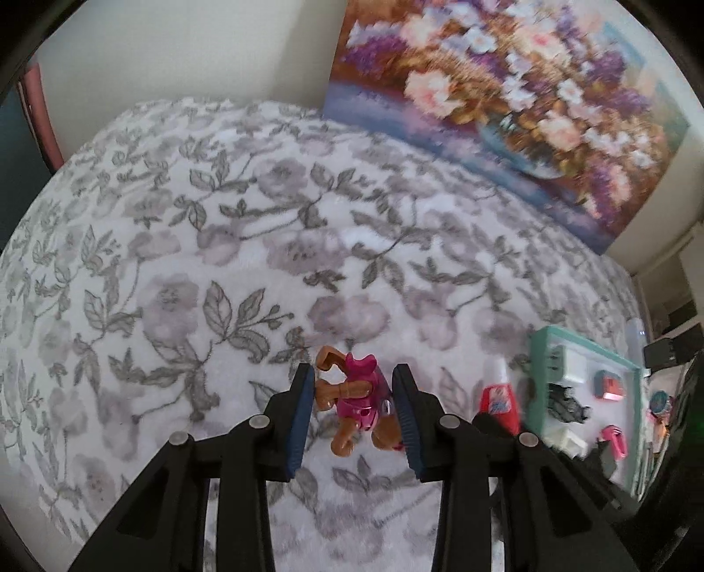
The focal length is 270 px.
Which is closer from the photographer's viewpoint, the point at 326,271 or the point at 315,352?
the point at 315,352

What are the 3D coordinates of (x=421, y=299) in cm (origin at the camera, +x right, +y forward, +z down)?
(6.5, 24.3, -0.2)

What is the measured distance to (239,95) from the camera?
1.238 feet

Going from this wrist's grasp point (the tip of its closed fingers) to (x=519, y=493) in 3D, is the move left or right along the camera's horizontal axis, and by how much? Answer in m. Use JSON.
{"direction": "right", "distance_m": 0.044}

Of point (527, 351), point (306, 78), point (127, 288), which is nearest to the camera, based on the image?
point (127, 288)

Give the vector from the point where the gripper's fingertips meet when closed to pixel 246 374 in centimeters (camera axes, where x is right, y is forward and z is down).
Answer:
(-7.9, 5.8, 2.0)

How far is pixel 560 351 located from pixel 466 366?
0.404 ft

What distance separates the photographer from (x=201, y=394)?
17.4 centimetres

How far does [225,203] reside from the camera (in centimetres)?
25.2

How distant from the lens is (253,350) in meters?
0.20

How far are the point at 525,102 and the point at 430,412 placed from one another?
0.42 metres

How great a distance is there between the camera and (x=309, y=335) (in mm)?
211

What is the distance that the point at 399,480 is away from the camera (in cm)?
17.3

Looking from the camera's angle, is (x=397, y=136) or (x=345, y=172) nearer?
(x=345, y=172)

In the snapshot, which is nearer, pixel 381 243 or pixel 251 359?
pixel 251 359

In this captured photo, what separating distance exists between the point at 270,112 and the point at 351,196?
237 millimetres

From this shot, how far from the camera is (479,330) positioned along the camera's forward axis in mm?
241

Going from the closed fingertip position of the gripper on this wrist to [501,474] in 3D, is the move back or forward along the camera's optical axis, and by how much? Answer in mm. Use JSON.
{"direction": "back", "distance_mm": 71}

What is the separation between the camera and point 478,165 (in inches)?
13.75

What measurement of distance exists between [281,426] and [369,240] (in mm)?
212

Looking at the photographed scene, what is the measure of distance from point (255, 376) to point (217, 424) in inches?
1.93

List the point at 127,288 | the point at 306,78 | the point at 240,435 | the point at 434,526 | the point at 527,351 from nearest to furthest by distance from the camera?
the point at 240,435
the point at 434,526
the point at 127,288
the point at 527,351
the point at 306,78

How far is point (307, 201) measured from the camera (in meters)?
0.27

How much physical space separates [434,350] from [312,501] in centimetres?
16.0

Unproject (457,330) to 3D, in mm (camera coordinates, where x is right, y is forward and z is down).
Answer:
(99, 236, 26)

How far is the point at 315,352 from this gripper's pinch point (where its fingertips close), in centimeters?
8.0

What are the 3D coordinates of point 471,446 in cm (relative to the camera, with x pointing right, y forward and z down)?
(3.4, 6.3, 4.1)
